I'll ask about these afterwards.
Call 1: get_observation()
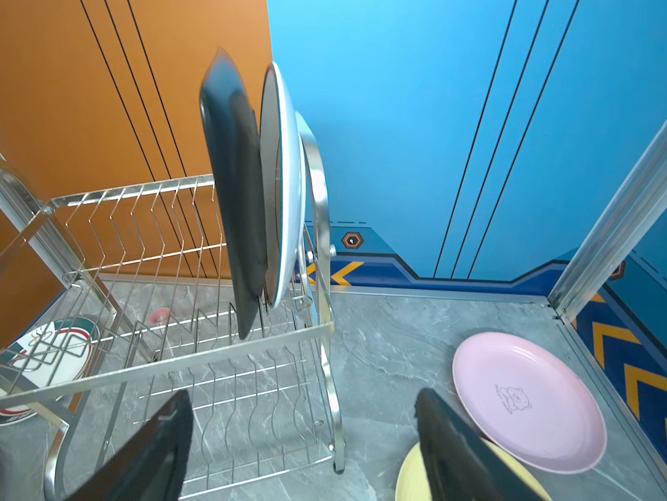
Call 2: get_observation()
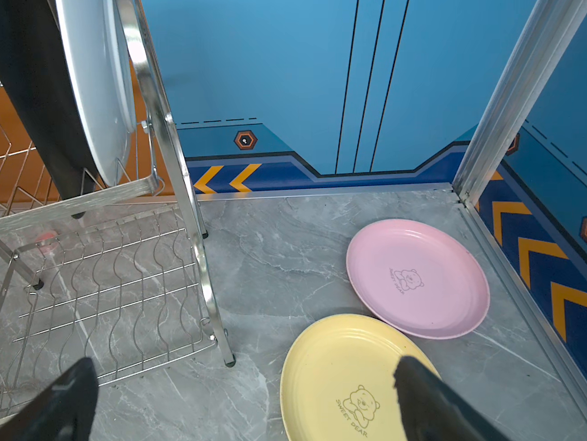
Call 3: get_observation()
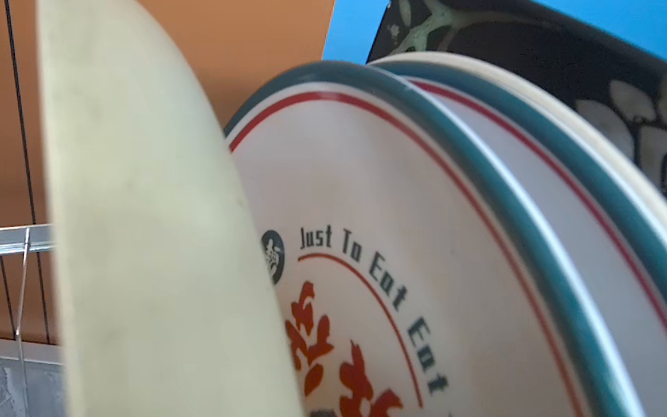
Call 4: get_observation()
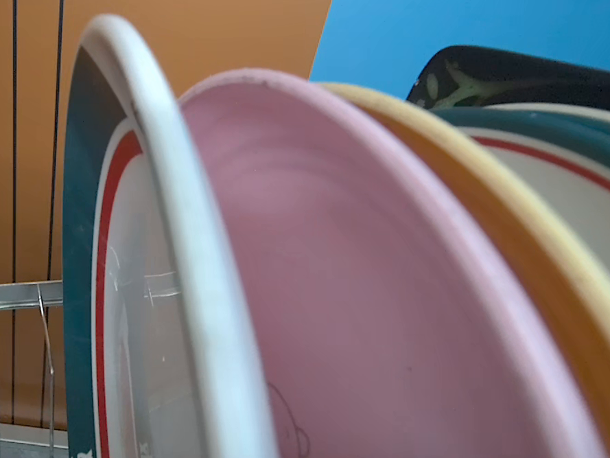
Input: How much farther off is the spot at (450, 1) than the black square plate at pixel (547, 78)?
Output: about 20.3 centimetres
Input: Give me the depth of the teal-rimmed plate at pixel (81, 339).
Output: about 19.7 centimetres
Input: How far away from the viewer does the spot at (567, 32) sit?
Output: about 44.7 centimetres
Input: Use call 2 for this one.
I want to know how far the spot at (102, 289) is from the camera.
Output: about 49.2 centimetres
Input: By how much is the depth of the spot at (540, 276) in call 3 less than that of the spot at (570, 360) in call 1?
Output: 47.9 centimetres
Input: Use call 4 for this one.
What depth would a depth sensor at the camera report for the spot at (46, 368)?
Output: about 46.2 centimetres
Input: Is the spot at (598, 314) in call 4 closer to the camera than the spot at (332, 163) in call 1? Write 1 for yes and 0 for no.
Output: 1
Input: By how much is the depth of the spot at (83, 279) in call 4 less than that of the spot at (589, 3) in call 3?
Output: 17.9 centimetres
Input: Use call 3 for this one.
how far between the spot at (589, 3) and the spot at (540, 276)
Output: about 36.6 centimetres
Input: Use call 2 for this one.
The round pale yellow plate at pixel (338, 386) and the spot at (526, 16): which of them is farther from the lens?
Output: the spot at (526, 16)
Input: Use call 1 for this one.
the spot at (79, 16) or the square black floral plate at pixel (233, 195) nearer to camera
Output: the square black floral plate at pixel (233, 195)
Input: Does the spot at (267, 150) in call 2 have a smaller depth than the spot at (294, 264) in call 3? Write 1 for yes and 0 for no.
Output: 0
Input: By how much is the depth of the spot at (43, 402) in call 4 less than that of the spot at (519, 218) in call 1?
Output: 8.4 centimetres
